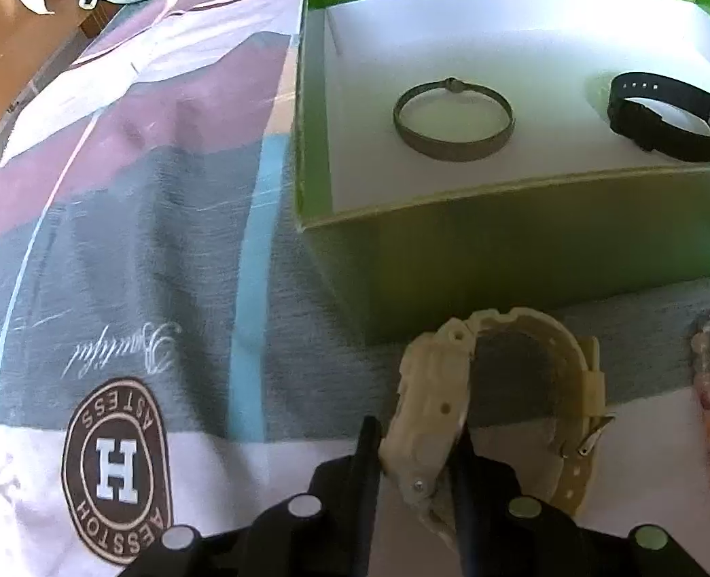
From where the picture was taken, the spot at [451, 478] is about 88 mm away.
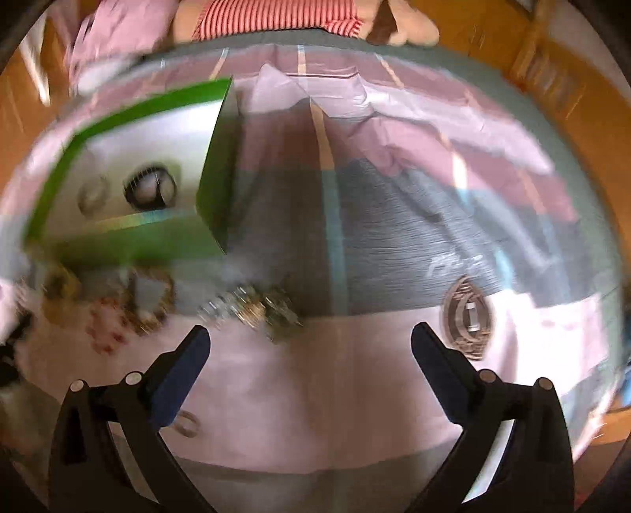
From where the picture was taken, the spot at [340, 61] is about 395 mm away.
